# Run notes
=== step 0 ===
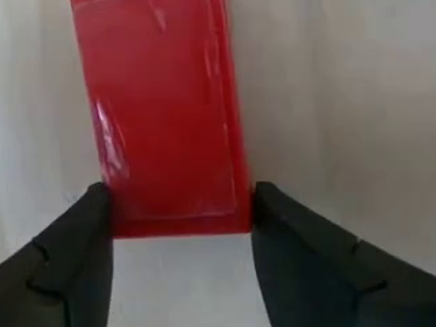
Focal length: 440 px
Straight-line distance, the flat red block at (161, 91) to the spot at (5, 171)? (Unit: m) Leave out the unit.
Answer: 0.056
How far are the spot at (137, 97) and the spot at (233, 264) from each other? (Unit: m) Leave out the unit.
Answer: 0.052
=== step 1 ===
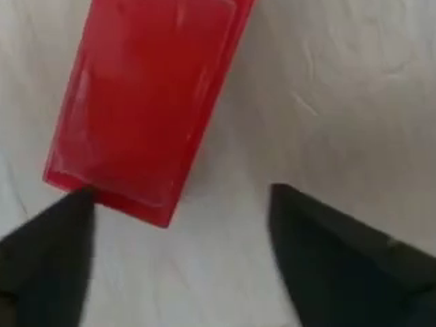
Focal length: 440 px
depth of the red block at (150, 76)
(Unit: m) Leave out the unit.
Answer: 0.096
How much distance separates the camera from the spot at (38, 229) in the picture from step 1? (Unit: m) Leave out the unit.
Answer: 0.076
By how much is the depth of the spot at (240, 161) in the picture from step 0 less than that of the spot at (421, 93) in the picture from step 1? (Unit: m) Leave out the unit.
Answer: 0.020
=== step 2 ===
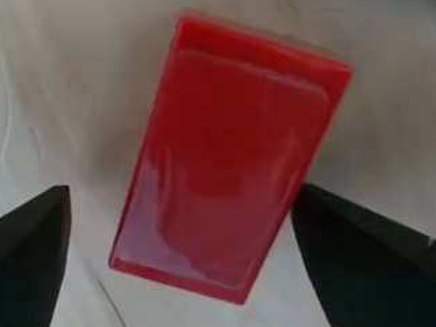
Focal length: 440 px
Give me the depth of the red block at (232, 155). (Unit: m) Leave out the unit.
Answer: 0.092
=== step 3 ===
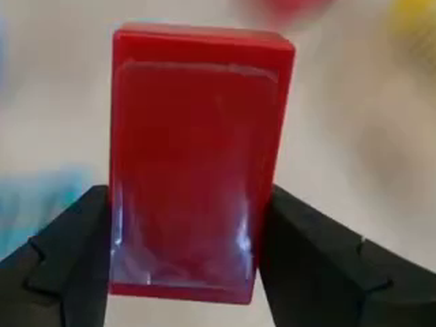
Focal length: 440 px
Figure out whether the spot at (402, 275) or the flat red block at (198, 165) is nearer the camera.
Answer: spot at (402, 275)
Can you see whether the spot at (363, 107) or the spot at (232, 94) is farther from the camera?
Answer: spot at (363, 107)
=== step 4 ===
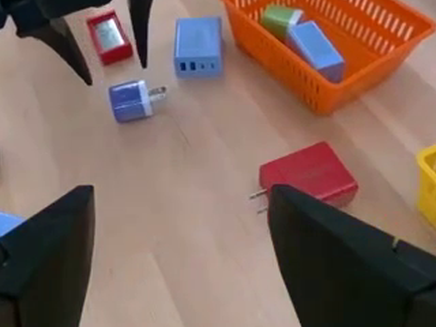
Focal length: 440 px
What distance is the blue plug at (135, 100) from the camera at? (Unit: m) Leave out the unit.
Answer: 0.385
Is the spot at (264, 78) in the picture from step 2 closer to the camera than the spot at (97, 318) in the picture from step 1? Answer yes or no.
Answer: Yes
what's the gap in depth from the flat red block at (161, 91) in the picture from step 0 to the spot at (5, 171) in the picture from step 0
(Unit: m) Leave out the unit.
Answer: 0.027
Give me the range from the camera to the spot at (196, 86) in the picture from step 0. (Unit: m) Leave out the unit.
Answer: 0.088
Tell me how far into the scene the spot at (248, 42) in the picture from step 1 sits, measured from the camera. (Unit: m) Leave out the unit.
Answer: 0.110
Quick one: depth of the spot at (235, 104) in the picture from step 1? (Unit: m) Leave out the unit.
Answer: 0.115
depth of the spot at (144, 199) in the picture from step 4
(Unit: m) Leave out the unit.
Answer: 0.363
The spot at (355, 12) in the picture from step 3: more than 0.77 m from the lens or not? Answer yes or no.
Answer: No
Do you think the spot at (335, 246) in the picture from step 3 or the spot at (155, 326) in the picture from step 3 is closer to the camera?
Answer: spot at (335, 246) in the picture from step 3
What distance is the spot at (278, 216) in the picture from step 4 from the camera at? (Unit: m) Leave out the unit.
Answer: 0.105
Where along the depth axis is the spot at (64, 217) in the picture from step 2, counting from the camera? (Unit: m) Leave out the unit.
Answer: 0.096
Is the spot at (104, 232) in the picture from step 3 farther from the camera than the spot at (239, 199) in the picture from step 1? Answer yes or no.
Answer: No
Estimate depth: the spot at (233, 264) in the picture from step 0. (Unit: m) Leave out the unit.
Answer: 0.116
